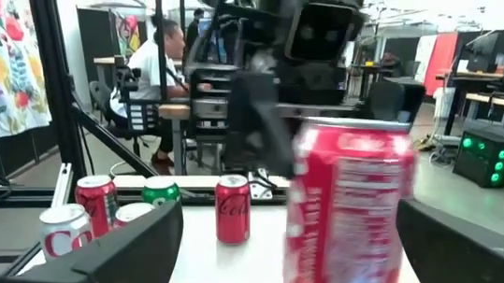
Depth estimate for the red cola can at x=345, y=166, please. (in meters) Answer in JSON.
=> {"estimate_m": 0.121}
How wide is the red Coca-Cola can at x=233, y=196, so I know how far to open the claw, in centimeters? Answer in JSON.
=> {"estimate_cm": 6.2}
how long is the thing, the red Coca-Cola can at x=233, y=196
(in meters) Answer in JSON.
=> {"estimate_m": 0.131}
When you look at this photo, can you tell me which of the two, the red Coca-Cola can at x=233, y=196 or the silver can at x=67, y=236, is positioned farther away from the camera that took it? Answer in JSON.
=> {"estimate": "red Coca-Cola can"}
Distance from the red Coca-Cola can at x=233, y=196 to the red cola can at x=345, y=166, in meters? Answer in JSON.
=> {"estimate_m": 0.439}
